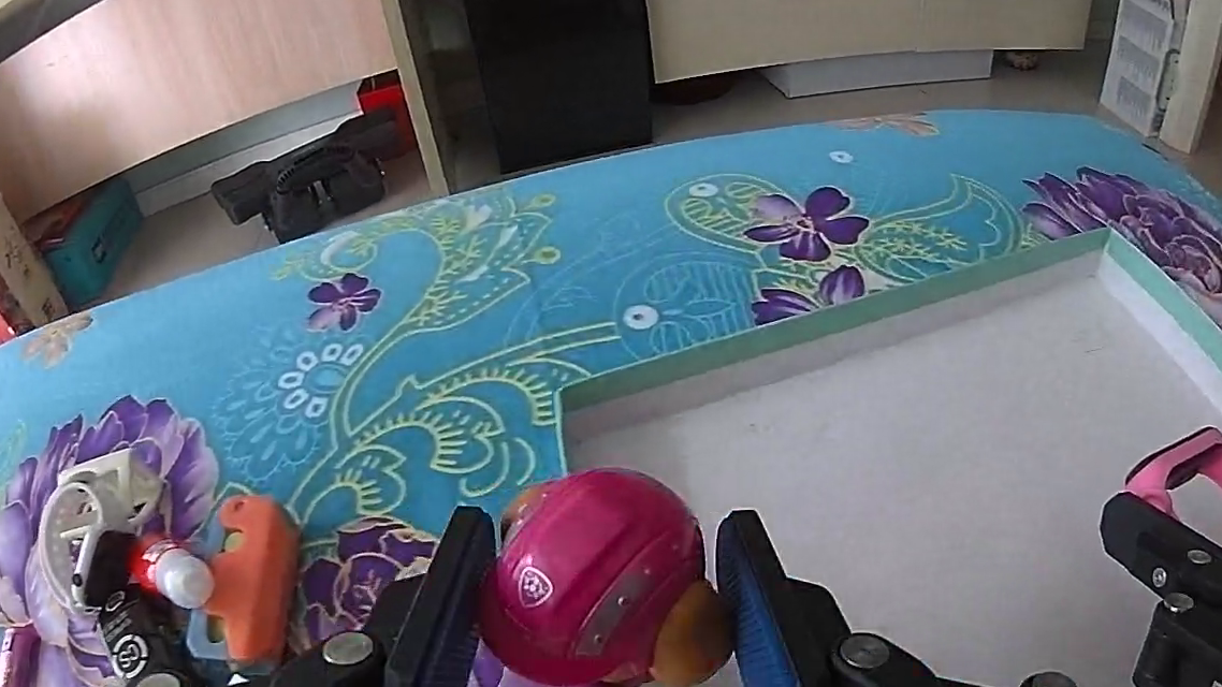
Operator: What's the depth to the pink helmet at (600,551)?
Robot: 9.3 cm
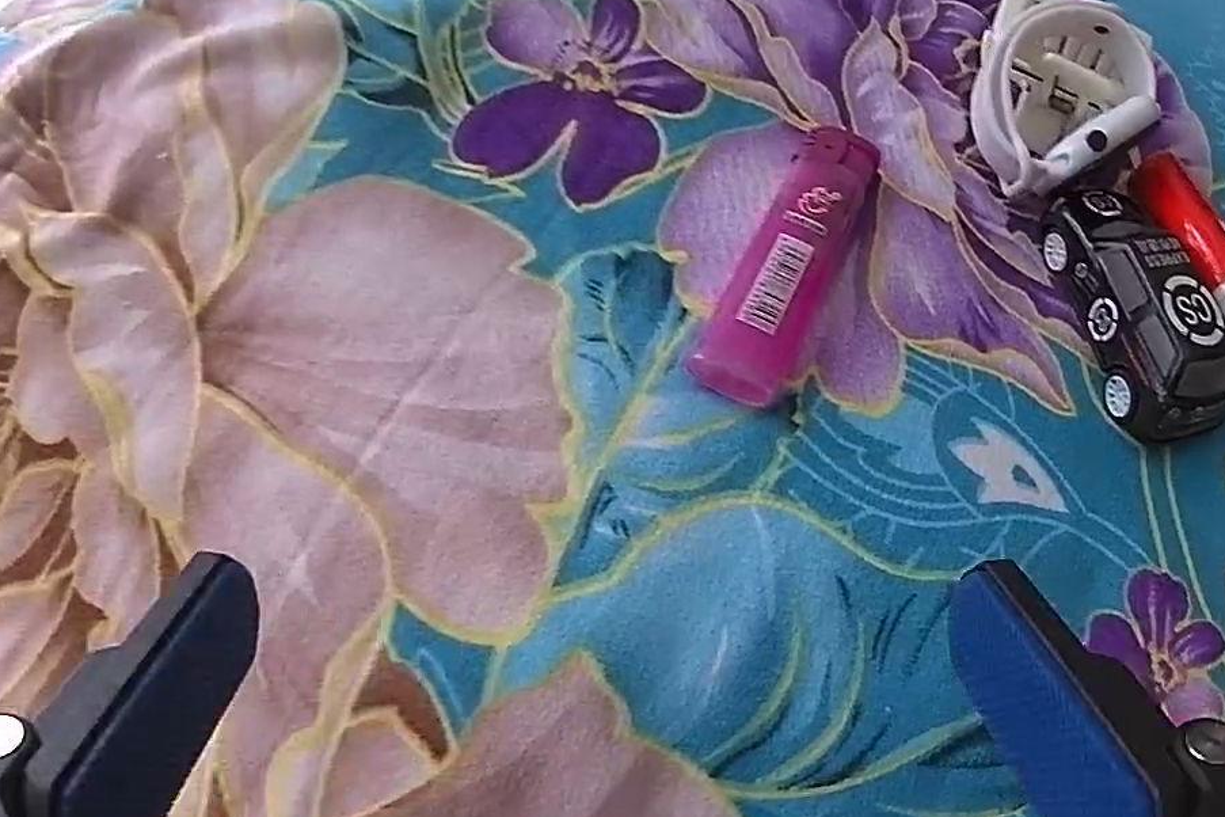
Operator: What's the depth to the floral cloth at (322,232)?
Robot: 18.9 cm
